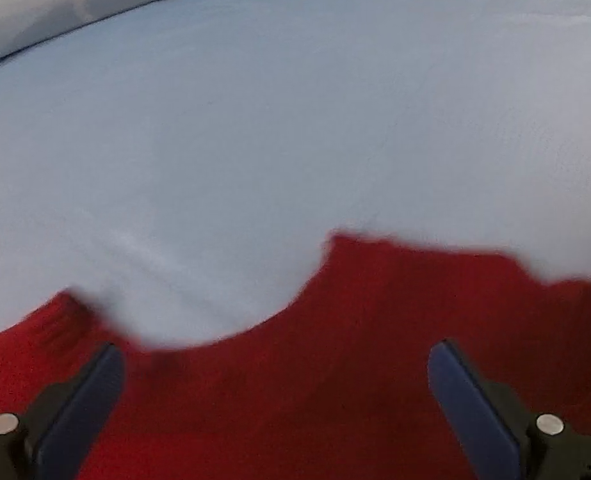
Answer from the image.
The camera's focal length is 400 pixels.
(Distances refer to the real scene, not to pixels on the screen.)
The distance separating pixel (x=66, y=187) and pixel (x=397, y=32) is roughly 10.9 inches.
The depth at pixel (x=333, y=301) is 6.7 inches.
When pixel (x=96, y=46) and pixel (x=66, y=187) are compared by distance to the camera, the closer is pixel (x=66, y=187).
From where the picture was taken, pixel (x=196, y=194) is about 8.4 inches away.
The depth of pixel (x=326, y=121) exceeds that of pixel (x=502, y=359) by 3.4 inches.
